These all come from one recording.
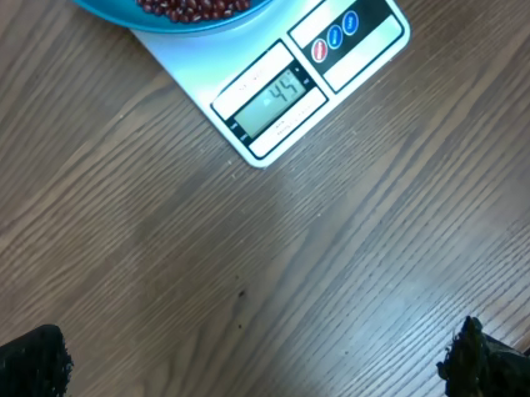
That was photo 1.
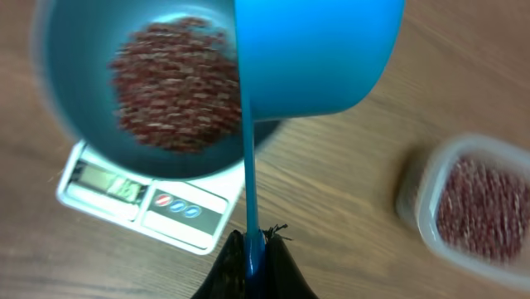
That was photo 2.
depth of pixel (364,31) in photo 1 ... 0.287 m.
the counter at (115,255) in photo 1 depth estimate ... 0.315 m.
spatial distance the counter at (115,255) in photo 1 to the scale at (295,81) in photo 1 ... 0.189 m.
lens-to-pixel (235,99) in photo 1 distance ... 0.287 m.
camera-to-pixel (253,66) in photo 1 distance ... 0.283 m.
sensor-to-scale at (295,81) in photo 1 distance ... 0.290 m.
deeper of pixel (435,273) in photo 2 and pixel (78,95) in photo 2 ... Pixel (435,273) in photo 2.
